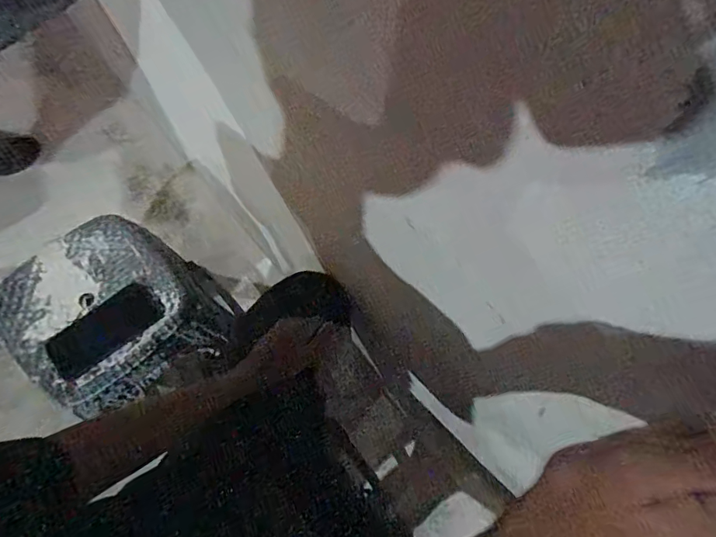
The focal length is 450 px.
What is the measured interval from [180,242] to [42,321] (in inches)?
22.55

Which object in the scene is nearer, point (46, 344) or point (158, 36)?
point (46, 344)

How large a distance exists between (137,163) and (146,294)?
0.778m

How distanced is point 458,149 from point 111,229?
0.710 m

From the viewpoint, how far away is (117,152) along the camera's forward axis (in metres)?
1.357

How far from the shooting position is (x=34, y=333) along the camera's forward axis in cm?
70.5

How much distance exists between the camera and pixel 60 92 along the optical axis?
4.233 feet

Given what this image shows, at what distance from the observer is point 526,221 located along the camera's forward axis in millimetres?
257

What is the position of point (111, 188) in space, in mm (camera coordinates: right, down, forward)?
(-738, -238, 1339)

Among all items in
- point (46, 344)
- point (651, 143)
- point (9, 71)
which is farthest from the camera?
point (9, 71)

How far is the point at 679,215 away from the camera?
7.02 inches

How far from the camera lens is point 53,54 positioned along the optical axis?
3.987 ft

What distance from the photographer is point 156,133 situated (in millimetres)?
1364

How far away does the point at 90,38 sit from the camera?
3.969ft

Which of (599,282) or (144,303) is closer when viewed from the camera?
(599,282)

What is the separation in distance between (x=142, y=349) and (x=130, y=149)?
888 mm

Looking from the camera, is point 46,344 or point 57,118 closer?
point 46,344

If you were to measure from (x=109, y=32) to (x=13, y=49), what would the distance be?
0.246 metres

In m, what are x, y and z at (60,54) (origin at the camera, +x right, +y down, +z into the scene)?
(-0.811, -0.584, 1.221)

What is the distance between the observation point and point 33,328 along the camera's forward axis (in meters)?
0.706

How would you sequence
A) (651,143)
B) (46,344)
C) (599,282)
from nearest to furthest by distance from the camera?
(651,143) < (599,282) < (46,344)

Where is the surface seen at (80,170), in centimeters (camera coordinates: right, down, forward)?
(-82.7, -29.2, 133.2)

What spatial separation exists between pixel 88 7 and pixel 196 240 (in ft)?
2.110
